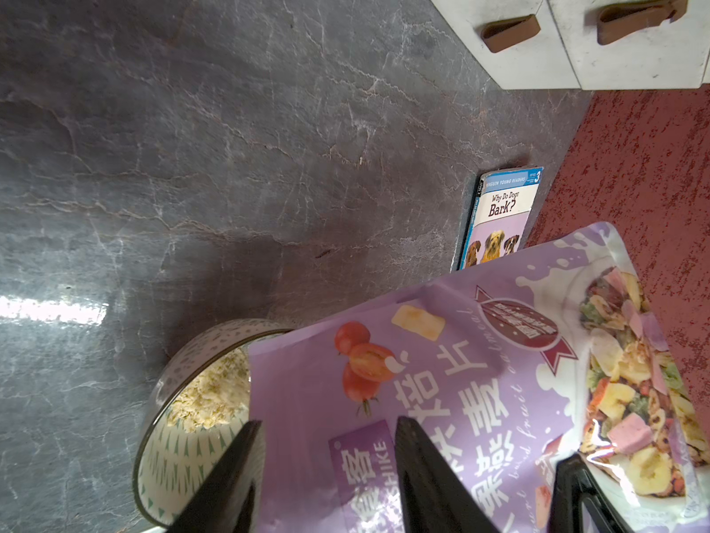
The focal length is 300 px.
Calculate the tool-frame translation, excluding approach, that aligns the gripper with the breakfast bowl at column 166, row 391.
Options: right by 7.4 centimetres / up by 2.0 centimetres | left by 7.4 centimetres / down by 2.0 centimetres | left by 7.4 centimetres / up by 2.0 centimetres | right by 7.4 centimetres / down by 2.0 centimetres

left by 7.4 centimetres / down by 2.0 centimetres

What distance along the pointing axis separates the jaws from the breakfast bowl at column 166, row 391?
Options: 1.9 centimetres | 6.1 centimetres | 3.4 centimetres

3.4 centimetres

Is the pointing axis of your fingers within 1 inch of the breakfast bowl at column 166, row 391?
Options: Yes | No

No

